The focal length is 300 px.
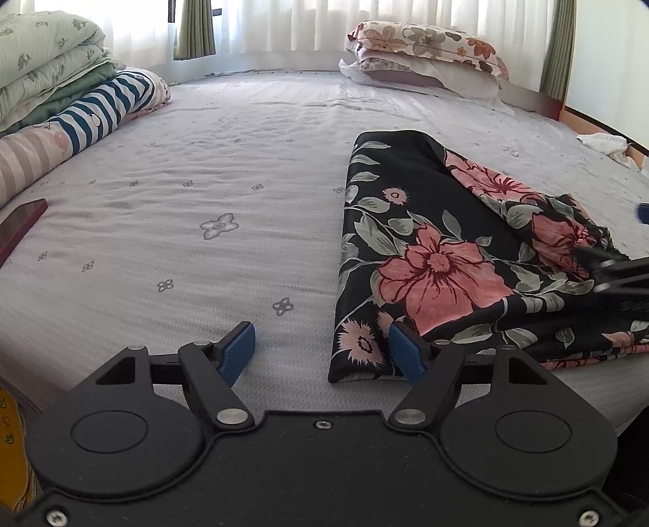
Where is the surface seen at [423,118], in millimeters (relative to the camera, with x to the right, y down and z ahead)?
(227, -312, 621)

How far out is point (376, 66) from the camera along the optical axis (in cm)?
103.7

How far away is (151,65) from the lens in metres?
1.113

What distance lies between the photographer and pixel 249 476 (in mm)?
42

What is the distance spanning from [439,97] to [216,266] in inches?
47.01

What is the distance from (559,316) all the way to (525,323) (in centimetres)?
3.2

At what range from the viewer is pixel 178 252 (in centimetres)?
21.3

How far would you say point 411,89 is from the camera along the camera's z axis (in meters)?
1.080

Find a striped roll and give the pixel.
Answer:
[81, 106]

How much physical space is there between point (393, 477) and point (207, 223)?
240 mm

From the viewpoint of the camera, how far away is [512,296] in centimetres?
16.6

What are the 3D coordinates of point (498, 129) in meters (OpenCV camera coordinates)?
(0.484, -0.347, 0.688)

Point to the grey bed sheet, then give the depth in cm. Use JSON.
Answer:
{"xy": [203, 195], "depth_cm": 28.5}

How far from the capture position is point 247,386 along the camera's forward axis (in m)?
0.135

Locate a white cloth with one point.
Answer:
[604,144]

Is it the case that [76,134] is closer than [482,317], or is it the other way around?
[482,317]

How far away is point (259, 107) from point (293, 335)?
0.633 metres

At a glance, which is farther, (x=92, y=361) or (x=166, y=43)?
(x=166, y=43)

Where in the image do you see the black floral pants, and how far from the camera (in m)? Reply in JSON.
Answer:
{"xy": [438, 264], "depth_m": 0.199}

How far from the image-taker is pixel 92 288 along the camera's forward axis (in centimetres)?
17.4
